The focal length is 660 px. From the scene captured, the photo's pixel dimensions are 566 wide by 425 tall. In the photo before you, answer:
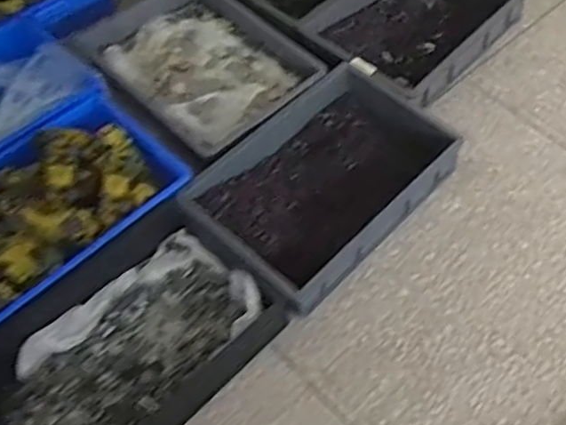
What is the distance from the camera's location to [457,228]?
154.6 cm

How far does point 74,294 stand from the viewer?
1527 mm

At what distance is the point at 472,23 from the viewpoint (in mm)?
1843

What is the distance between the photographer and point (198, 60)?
183.9 cm

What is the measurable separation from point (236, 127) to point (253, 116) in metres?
0.066

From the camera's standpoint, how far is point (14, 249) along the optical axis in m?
1.483

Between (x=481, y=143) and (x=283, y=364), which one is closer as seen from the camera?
(x=283, y=364)

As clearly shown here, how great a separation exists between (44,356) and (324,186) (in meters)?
0.717

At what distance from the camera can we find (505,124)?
1681 mm

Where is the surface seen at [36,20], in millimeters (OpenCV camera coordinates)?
(-646, -521, 1929)

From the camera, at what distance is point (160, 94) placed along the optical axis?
5.975 ft

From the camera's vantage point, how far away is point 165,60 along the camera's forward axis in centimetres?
183.2

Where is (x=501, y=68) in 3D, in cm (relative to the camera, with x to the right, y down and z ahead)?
(62.1, -40.7, 179.0)

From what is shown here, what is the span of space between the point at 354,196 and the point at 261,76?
478mm

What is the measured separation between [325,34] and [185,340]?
920 millimetres

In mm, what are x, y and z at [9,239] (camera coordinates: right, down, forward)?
(-549, 56, 1485)

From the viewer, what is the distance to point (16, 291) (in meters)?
1.478

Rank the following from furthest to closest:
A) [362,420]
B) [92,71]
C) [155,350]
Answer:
[92,71] → [155,350] → [362,420]

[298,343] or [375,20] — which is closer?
[298,343]

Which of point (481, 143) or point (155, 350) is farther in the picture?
point (481, 143)

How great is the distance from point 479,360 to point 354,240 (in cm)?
38.0

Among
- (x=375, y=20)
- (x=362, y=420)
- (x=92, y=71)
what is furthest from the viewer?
(x=375, y=20)

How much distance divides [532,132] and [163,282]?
3.251ft
